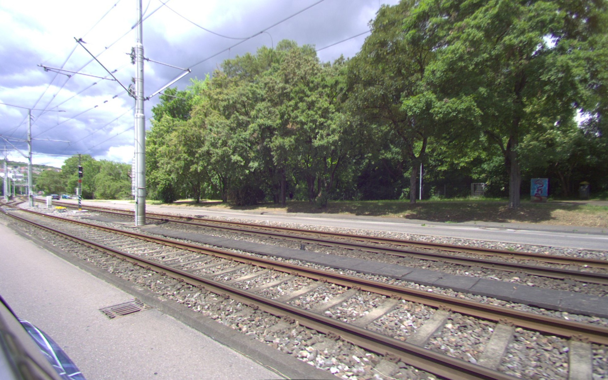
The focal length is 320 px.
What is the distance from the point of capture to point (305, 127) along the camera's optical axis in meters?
17.2

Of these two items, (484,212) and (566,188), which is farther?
(566,188)

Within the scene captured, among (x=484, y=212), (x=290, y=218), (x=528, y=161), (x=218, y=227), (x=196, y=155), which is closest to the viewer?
(x=218, y=227)

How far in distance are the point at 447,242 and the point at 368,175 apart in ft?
118

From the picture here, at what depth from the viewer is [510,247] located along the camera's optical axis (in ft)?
23.8

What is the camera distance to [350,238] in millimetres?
9457

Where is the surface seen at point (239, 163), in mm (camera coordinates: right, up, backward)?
(-4335, 1754, -22763)

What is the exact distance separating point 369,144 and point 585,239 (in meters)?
12.9

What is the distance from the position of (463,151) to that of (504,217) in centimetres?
689

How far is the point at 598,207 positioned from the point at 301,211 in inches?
587

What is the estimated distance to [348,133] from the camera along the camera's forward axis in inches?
657

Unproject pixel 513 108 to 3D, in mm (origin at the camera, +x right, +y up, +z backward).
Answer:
(8025, 2931, -11829)

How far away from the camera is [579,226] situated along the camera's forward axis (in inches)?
448

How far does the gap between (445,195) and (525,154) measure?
17.1m

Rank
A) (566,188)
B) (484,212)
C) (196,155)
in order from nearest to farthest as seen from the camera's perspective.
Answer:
(484,212) → (566,188) → (196,155)

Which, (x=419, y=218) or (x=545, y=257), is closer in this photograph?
(x=545, y=257)

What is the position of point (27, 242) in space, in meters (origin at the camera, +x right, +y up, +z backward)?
(-8.65, -1.65, -10.06)

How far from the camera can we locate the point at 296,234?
10599 millimetres

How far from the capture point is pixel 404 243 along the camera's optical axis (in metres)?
8.41

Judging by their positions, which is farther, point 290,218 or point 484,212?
point 290,218

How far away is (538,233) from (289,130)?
45.9 feet

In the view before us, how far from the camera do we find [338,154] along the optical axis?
2073cm

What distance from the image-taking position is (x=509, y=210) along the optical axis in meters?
14.4
